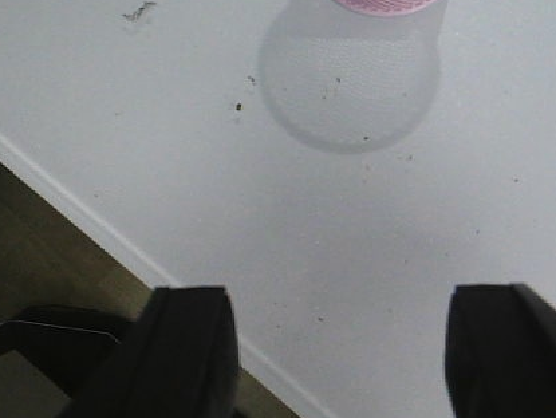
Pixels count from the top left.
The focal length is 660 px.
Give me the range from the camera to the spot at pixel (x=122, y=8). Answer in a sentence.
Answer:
I'd estimate 34.5 centimeters.
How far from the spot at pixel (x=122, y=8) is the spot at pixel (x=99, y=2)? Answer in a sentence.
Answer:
I'd say 1.3 centimeters.
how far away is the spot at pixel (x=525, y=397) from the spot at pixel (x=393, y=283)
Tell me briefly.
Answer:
Around 21.9 centimeters.
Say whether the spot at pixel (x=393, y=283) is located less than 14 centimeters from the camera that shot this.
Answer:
No
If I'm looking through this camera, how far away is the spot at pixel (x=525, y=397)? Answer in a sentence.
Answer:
It's 8.6 centimeters away.
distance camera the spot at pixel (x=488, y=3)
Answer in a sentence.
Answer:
The camera is 33.6 centimeters from the spot at pixel (x=488, y=3).
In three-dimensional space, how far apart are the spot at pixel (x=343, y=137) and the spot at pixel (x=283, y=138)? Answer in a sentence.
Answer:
I get 3.0 centimeters.
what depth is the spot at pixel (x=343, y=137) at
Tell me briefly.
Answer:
Roughly 32.2 centimeters from the viewpoint.
